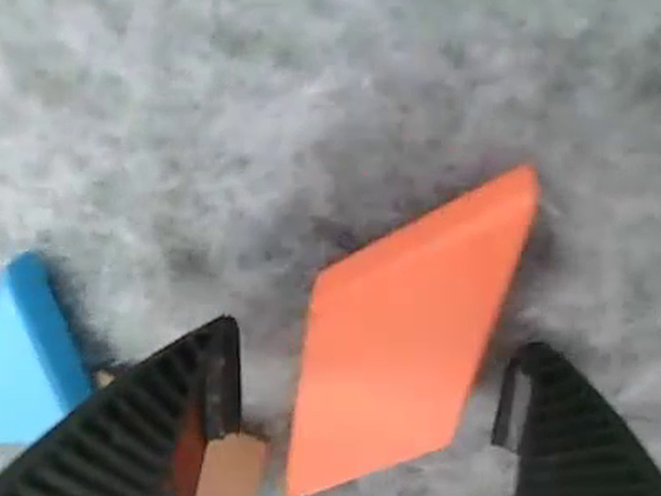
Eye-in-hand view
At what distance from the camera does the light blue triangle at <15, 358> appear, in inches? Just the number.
5.1
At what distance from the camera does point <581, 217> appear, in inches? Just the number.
4.5
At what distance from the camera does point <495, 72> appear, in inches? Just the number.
3.9
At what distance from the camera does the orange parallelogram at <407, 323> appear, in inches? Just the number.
4.7
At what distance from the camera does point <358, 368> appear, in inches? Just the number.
5.0
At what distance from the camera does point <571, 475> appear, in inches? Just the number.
3.8
